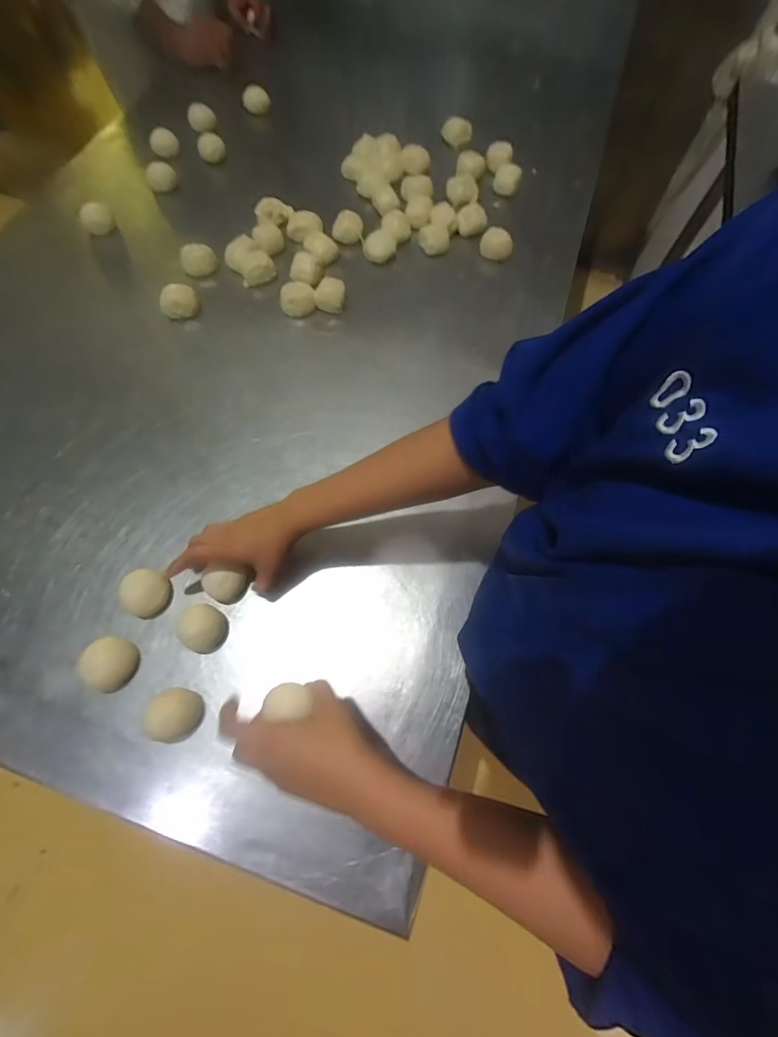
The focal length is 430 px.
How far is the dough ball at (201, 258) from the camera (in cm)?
75.2
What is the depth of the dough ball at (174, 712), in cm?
47.4
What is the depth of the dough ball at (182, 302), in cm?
72.5
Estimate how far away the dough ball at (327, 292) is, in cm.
72.0
